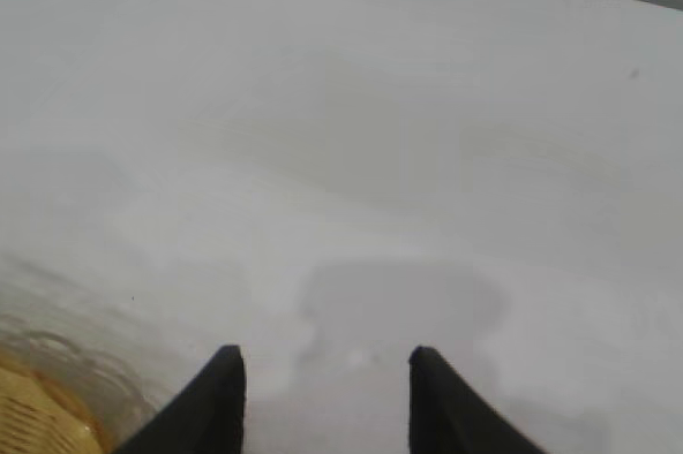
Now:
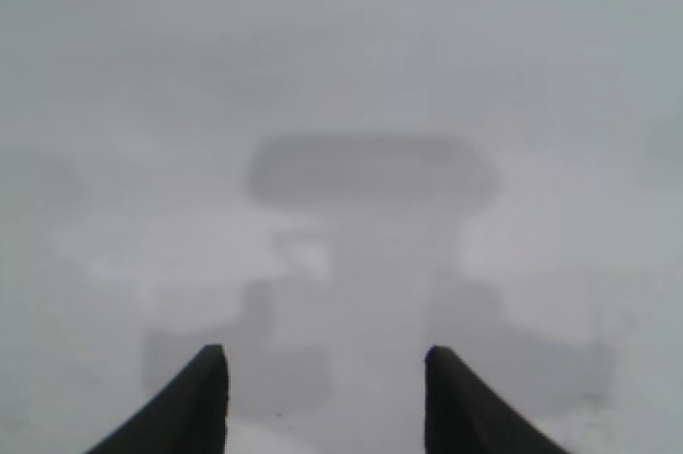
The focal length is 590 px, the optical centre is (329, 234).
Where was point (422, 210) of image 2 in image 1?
out of view
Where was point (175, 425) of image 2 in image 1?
on the gripper
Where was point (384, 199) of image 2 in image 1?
out of view
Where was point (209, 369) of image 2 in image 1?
on the gripper
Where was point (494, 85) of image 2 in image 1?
out of view
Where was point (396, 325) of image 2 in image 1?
out of view
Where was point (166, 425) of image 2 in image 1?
on the gripper
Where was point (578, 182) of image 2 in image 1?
out of view
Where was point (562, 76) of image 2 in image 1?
out of view
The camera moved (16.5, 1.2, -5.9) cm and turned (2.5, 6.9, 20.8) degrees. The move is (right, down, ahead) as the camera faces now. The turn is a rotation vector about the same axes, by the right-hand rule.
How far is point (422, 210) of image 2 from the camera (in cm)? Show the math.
In image 1: out of view, so can't triangulate
Depth ~ 22.7 cm
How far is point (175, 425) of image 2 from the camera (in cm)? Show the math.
In image 1: it moves with the camera, so can't triangulate
Depth ~ 8.8 cm
